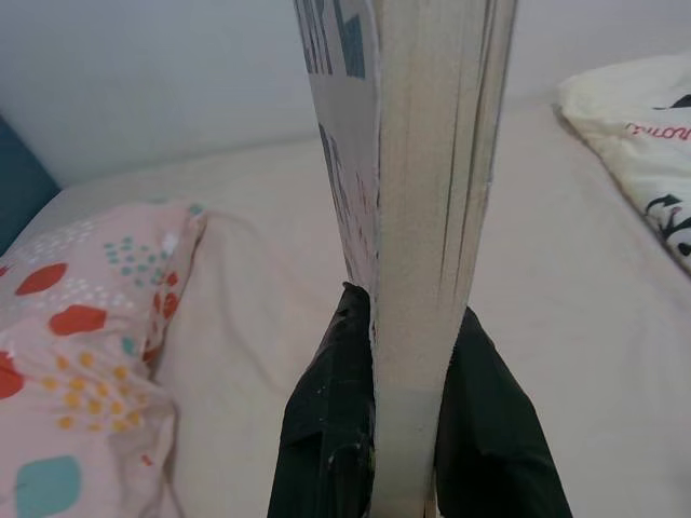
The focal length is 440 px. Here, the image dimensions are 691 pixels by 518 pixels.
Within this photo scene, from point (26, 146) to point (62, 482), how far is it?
93.0 cm

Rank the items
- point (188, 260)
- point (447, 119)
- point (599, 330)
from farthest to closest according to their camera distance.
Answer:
point (188, 260)
point (599, 330)
point (447, 119)

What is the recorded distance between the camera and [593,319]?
51.9cm

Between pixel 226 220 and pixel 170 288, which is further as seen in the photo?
pixel 226 220

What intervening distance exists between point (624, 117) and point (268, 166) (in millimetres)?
650

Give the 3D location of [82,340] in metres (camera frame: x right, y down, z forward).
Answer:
(-0.283, 0.087, 0.470)

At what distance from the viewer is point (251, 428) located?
19.91 inches

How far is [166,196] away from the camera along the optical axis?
0.912 m

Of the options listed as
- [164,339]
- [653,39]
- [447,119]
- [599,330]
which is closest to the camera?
[447,119]

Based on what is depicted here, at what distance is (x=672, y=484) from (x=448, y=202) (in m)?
0.473

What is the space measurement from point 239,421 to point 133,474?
0.404 ft

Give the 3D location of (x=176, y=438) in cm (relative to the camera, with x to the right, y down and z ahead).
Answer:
(-20.0, 21.0, 51.4)

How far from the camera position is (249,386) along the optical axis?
21.57 inches

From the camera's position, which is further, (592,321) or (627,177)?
(627,177)

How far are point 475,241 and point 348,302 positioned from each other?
32mm

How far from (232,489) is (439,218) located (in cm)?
48.9

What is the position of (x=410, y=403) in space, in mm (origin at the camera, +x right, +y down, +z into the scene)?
(9, 22, 66)

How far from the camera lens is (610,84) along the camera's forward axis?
79.6 cm

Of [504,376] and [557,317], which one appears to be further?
[557,317]

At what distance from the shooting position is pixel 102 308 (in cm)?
52.0

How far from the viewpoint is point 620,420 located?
43.4 cm

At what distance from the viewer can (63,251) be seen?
1.987 feet

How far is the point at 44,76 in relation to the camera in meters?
0.921
